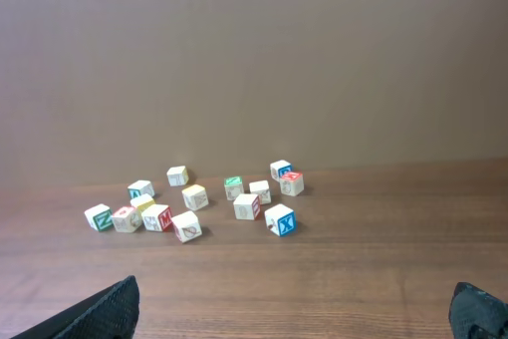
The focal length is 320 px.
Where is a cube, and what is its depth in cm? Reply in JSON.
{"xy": [248, 200], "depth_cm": 49.7}
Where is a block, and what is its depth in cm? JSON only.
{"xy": [279, 214], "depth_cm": 44.8}
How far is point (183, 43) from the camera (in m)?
0.562
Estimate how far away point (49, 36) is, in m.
0.575
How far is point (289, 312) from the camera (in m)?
0.329
